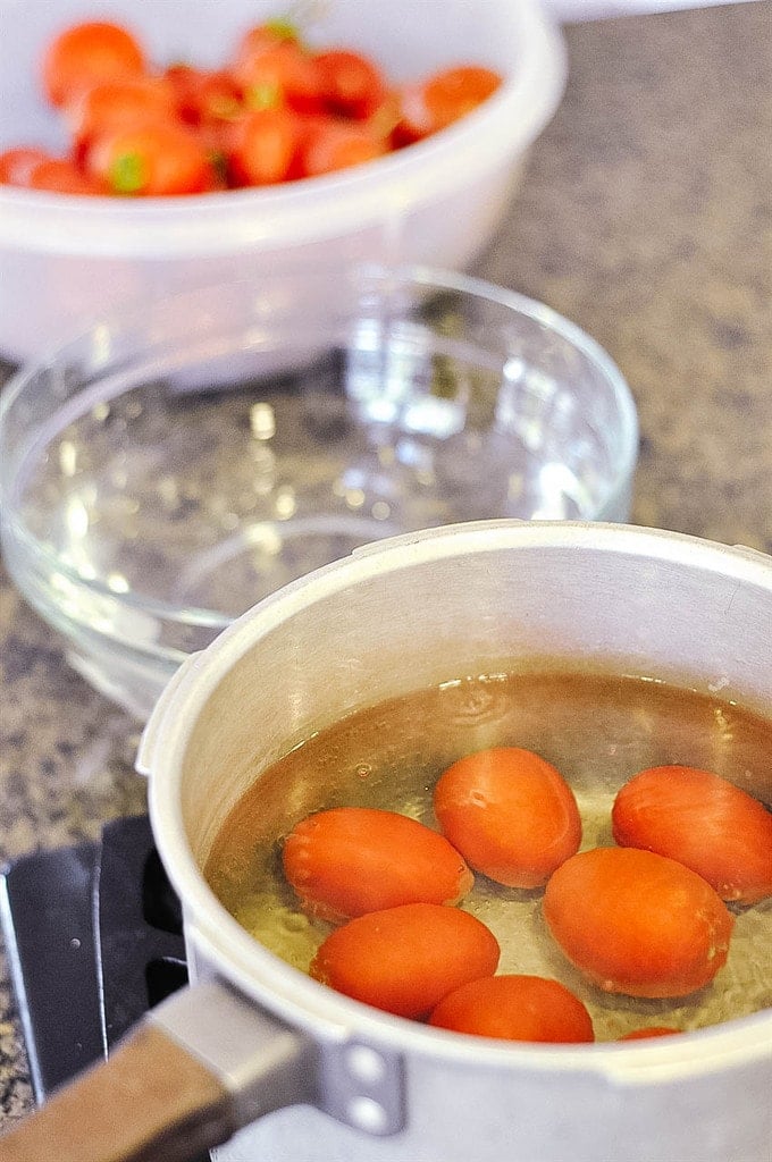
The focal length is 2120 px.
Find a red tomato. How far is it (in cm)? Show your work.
Position in the image: (638, 921)
Opposite edges: (547, 884), (724, 959)
Span in pixels = √((724 − 547)² + (959 − 884)²) = 192 px
Actual span ≈ 6.1 cm
Depth = focal length × actual span ÷ span in pixels = 2120 × 6.1 ÷ 192 = 67.4 cm
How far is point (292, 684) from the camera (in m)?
0.727
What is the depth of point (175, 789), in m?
0.640
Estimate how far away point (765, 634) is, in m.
0.718
